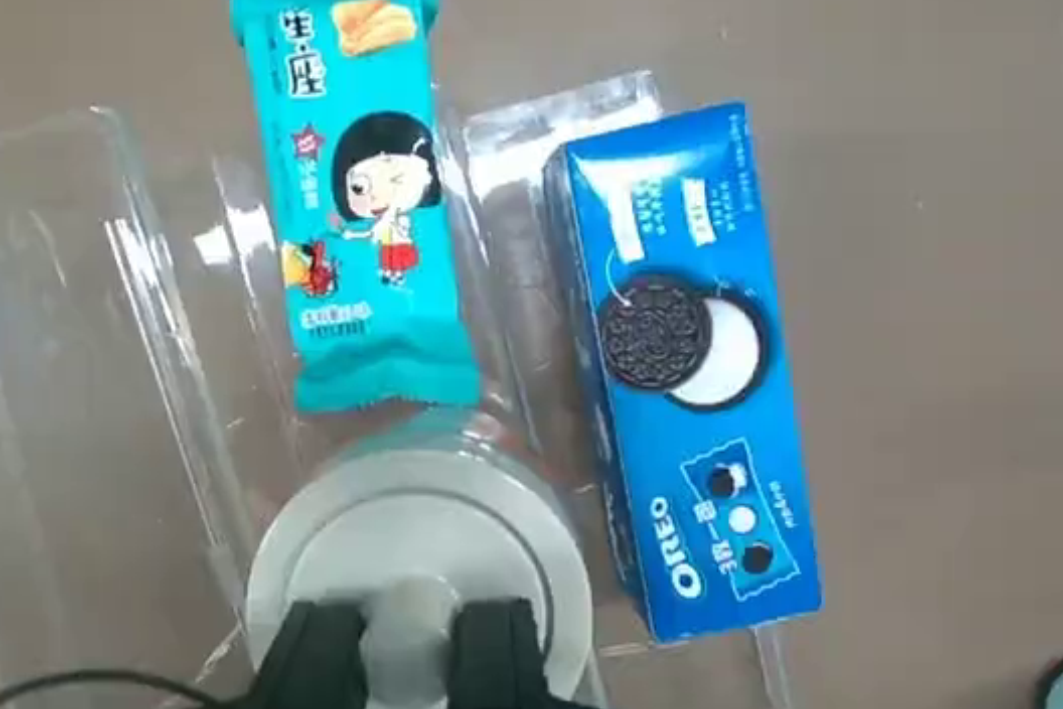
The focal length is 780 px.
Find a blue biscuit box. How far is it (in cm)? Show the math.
Position in the image: (653, 204)
Opposite edges: (640, 128), (730, 628)
Apparent span = sqrt((730 - 640)^2 + (628 - 128)^2) = 508 px
Physical span ≈ 17.1 cm
Distance = focal length * physical span / apparent span = 780 * 17.1 / 508 = 26.3 cm
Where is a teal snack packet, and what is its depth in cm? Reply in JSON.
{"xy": [331, 35], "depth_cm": 20.4}
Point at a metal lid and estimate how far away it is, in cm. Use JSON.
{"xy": [411, 532], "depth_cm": 16.3}
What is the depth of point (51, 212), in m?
0.326
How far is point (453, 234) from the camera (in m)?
0.330
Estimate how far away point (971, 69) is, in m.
0.328
